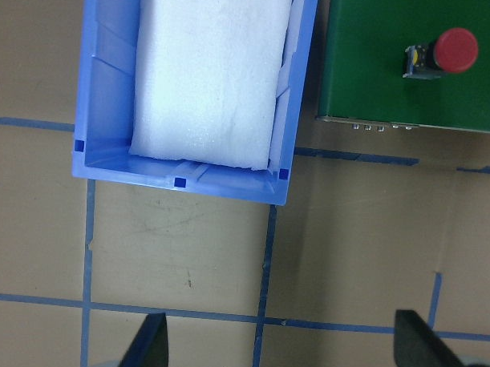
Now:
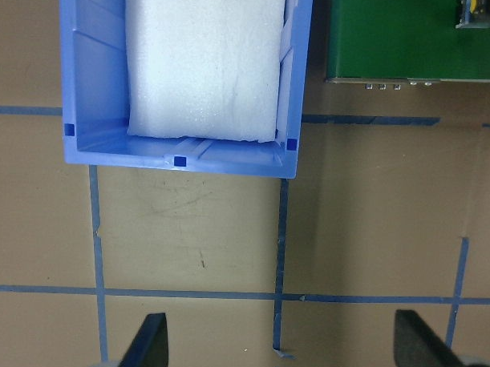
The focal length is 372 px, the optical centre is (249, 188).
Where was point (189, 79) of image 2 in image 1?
[192, 107]
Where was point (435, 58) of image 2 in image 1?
[415, 106]
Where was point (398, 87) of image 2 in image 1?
[381, 129]
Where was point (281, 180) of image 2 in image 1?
[270, 207]
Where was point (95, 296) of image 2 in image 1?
[80, 310]
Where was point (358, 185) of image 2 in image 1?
[342, 216]
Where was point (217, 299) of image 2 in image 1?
[201, 319]
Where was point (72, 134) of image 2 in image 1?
[81, 150]
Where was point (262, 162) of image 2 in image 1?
[255, 187]
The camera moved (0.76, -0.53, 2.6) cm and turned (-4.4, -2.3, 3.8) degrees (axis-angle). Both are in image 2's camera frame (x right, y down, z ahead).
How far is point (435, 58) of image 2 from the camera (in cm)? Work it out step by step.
In image 1: (415, 106)
Lens distortion: small
With the camera's turn undone = (415, 106) rotated by (4.4, 2.3, -3.8) degrees = (430, 62)
Disparity in x = 430 - 435 = -5 px, too small to triangulate
Depth by eye ≈ 36.2 cm
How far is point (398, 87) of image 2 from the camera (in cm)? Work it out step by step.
In image 1: (381, 129)
Lens distortion: small
With the camera's turn undone = (381, 129) rotated by (4.4, 2.3, -3.8) degrees = (395, 89)
Disparity in x = 395 - 398 = -3 px, too small to triangulate
Depth by eye ≈ 43.1 cm
